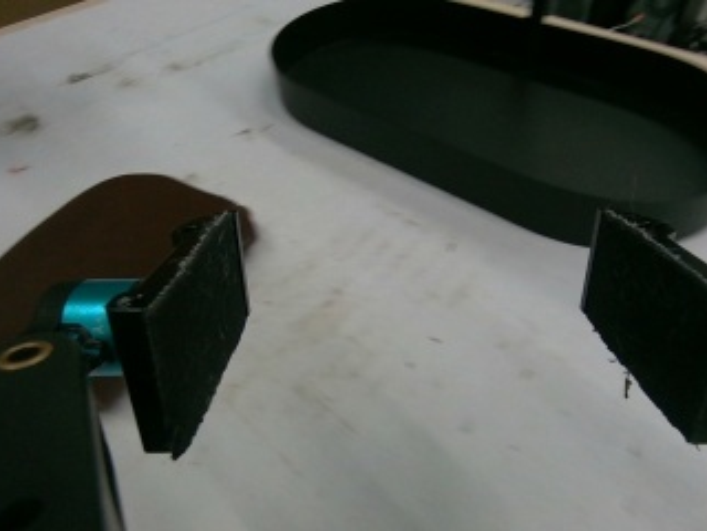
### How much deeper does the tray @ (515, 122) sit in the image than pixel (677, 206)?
About 9.6 cm.

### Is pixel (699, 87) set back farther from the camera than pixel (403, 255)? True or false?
True.

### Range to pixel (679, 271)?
About 7.7 cm.

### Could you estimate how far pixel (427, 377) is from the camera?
About 18.2 cm.

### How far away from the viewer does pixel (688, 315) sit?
About 7.5 cm.

